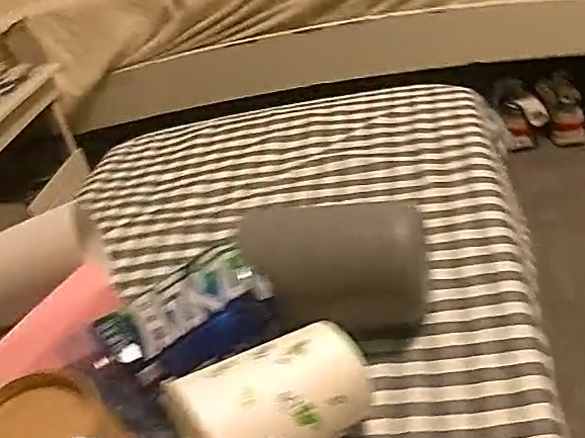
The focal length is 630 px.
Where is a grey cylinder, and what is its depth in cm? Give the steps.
Pixel: (352, 266)
Edge pixels: (262, 273), (425, 265)
Size in the image = sqrt((425 - 262)^2 + (273 - 265)^2) = 163 px
Physical size: about 8.7 cm
Distance from the camera = focal length * physical size / size in the image = 630 * 8.7 / 163 = 33.6 cm
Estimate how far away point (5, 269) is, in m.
0.39
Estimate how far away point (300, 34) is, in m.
1.29
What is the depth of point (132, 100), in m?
1.41
